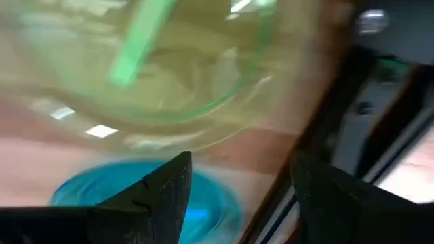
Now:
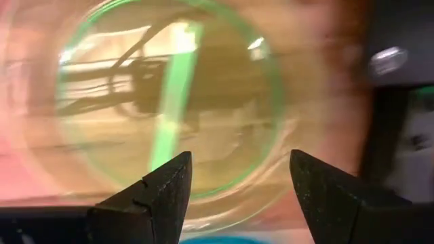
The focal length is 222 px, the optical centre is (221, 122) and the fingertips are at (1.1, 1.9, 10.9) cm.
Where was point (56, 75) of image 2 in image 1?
out of view
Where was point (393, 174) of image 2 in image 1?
[336, 133]
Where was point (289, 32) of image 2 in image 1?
out of view
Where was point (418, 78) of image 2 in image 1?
[388, 47]
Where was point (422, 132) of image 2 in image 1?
[369, 100]
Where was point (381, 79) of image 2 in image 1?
[360, 40]
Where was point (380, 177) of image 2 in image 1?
[323, 134]
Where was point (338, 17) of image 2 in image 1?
out of view
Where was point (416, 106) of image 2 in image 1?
[374, 74]
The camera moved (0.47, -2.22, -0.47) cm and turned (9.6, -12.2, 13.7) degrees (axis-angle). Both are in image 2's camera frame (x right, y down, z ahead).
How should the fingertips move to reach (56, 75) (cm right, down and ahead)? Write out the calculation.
In image 1: out of view, so can't triangulate
Depth by eye ≈ 11.6 cm
Right of the camera ≈ -8.8 cm
Down from the camera ≈ -2.5 cm
Offset = (right, down, depth) − fingertips = (-8.8, -2.5, 11.6) − (1.1, 1.9, 10.9) = (-9.9, -4.4, 0.7) cm
Would closing now pinch that exact spot? no
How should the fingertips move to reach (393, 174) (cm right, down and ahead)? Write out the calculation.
In image 1: (336, 133)
Lens distortion: small
Corrected for the turn = (336, 133) rotated by (-9.6, 12.2, -13.7) degrees = (410, 136)
Parallax in y = 136 − 174 = -38 px
Pixels from centre = 136 − 122 = 14 px
Depth = (focal length × move down − pixels from centre × move ahead) ÷ parallax = (222 × (-2.22) − 14 × (-0.47)) ÷ (-38) = (-492.84 − (-6.58)) ÷ (-38) = -486.26 ÷ (-38) = 12.8 cm
Right of the camera ≈ 10.1 cm
Down from the camera ≈ 3.0 cm
Offset = (right, down, depth) − fingertips = (10.1, 3.0, 12.8) − (1.1, 1.9, 10.9) = (9.0, 1.1, 1.9) cm
Would closing now pinch that exact spot? no
